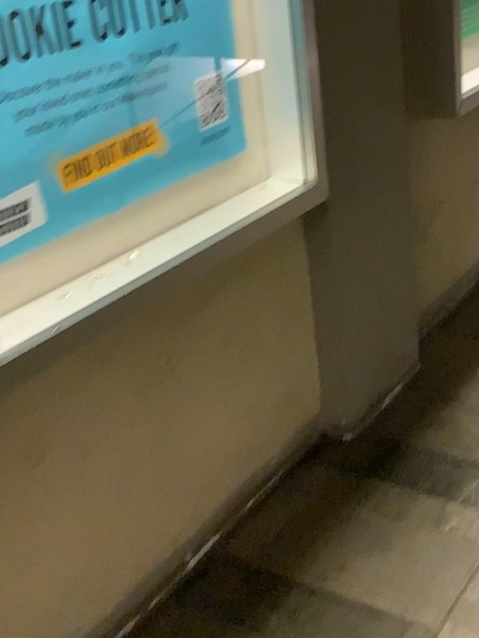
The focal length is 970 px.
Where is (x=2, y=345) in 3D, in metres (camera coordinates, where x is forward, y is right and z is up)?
(1.48, -0.35, -0.04)

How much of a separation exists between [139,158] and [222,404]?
27.2 inches

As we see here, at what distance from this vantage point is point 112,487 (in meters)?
1.99

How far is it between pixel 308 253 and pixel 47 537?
950mm

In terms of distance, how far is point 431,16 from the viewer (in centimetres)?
259

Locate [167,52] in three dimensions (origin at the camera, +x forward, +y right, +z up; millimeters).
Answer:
(1833, -141, 512)

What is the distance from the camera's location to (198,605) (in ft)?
6.91

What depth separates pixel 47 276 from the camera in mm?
1701

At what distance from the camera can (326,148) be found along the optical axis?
232 centimetres

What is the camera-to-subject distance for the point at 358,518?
2.32 meters

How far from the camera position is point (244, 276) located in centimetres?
226

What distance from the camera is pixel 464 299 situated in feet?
10.9

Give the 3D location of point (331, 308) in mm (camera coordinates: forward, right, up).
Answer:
(2493, 237, 27)

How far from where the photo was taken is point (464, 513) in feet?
7.45

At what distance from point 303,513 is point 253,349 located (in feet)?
1.33
